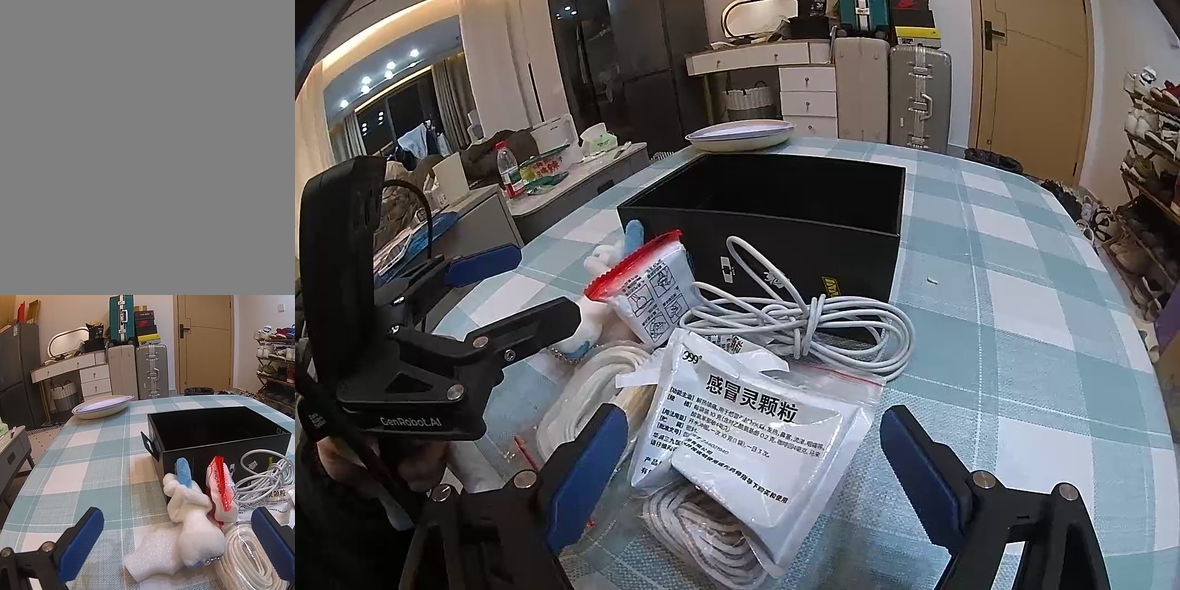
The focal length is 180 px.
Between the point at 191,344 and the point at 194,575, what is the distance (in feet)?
8.643

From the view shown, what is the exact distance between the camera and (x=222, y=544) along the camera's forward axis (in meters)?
0.106

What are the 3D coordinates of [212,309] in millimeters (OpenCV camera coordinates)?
(829, -1995, 1917)

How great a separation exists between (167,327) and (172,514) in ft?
8.324

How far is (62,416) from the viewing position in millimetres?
2014

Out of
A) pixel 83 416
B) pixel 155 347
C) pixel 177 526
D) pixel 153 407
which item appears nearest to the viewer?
pixel 177 526

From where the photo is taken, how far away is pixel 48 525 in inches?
7.20

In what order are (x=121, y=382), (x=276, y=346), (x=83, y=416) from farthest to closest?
(x=121, y=382)
(x=276, y=346)
(x=83, y=416)

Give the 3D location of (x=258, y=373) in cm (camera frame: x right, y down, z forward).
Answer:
(114.4, -77.5, 151.9)

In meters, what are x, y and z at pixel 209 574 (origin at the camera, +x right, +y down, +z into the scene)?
(0.049, 0.115, 0.115)

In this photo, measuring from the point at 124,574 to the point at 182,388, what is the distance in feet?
8.580

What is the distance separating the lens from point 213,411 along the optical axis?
0.276 meters

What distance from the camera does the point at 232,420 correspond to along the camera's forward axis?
0.937 ft

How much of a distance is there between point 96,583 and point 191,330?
105.96 inches

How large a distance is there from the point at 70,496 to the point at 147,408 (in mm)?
382

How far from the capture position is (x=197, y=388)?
1502mm

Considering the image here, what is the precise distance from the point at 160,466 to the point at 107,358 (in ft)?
6.363

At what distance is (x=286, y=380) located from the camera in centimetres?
118.5

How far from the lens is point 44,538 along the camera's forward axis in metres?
0.165

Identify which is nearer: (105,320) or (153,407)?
(153,407)

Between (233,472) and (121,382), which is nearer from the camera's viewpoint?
(233,472)

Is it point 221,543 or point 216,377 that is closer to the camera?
point 221,543

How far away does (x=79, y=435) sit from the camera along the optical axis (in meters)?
0.425
